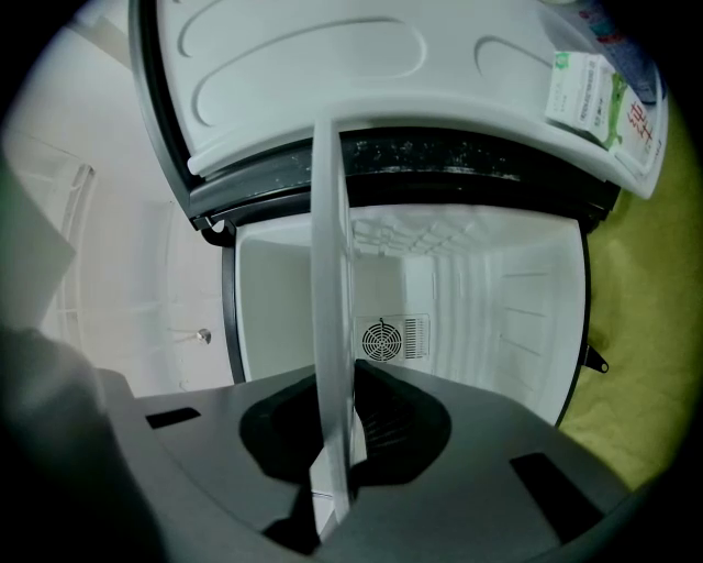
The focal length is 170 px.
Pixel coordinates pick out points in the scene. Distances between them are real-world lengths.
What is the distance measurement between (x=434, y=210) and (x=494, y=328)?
330mm

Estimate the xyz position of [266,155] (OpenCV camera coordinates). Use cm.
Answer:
(-4.8, -7.0, 7.5)

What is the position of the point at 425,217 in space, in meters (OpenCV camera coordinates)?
(0.063, -0.050, 0.126)

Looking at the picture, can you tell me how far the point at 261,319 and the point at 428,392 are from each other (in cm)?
16.9

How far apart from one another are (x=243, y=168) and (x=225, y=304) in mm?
130

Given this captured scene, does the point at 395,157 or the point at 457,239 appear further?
the point at 457,239

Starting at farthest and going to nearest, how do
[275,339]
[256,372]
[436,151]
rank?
1. [275,339]
2. [256,372]
3. [436,151]

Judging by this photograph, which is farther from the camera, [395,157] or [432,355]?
[432,355]

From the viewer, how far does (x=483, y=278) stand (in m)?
0.290

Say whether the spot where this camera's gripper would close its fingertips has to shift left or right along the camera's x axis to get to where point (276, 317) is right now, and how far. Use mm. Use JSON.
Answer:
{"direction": "left", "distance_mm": 82}

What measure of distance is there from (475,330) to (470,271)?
12.6cm

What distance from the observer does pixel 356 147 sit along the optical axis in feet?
0.229

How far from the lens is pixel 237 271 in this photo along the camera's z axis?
145 millimetres

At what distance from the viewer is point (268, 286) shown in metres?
0.180

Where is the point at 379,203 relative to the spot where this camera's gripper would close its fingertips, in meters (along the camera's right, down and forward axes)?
(0.030, -0.112, 0.017)

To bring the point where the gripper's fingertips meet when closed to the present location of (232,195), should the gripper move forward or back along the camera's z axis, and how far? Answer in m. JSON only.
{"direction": "back", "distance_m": 0.019}

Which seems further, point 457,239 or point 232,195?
point 457,239

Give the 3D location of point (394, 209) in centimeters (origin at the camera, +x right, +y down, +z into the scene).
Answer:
(3.6, -5.5, 12.5)

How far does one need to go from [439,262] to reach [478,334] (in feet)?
0.586

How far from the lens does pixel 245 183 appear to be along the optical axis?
82 millimetres

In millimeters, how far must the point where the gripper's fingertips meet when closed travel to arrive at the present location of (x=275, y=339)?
112

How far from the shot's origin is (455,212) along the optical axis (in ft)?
0.390

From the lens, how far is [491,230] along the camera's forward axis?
148 mm

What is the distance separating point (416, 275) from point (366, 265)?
102 millimetres

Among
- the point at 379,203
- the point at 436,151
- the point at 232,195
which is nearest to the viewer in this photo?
the point at 436,151

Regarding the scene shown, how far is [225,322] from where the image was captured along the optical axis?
14.4 centimetres

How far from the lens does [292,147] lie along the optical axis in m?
0.073
